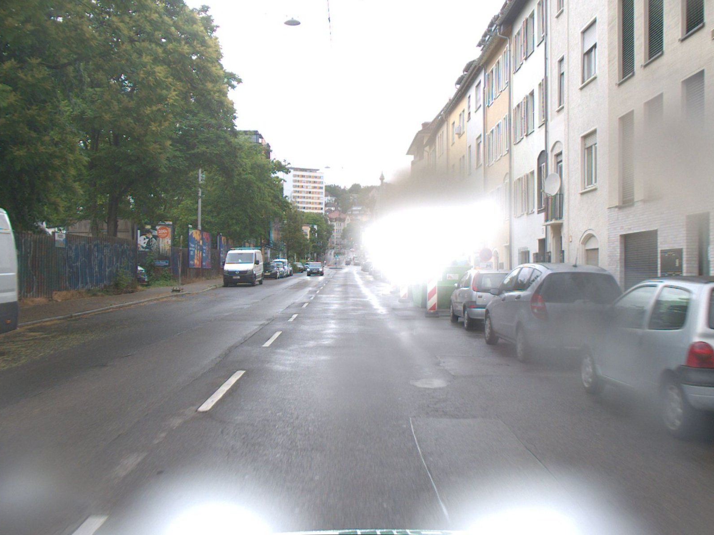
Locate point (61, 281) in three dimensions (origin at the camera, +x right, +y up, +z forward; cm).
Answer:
(-1083, -50, 2642)

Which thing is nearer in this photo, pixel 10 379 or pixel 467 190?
pixel 10 379

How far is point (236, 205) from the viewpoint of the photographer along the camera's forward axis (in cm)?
6306

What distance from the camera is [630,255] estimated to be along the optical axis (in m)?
19.6

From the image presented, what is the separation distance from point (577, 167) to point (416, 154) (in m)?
51.5

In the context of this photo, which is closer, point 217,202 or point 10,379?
point 10,379

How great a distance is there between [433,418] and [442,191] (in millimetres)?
51135

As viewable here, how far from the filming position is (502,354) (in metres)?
12.5

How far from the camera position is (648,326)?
7.29 metres

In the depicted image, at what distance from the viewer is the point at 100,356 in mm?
11885

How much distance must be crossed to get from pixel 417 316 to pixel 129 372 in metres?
12.4

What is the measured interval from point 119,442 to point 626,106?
17.2 metres

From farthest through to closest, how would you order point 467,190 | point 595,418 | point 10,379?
point 467,190 > point 10,379 > point 595,418

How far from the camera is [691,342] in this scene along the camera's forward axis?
6.46 meters

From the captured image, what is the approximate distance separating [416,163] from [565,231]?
5029 cm

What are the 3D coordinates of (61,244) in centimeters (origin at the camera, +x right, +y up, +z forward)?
(-1084, 79, 2642)

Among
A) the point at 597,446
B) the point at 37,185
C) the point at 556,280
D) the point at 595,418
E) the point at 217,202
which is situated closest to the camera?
the point at 597,446

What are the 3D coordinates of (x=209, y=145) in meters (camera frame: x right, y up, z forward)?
(-5.85, 4.63, 28.66)

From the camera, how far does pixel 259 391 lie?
864 cm

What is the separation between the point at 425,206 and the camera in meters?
71.3

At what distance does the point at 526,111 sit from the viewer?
31.7 meters

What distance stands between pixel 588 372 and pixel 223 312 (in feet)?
45.9

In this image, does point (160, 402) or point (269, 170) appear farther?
point (269, 170)
